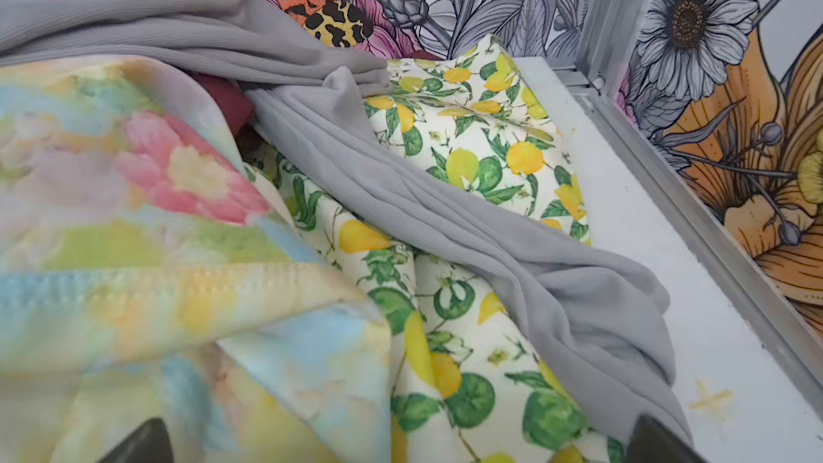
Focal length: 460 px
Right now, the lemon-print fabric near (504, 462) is six centimetres from the gripper tips.
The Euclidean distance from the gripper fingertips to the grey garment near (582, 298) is twelve centimetres.
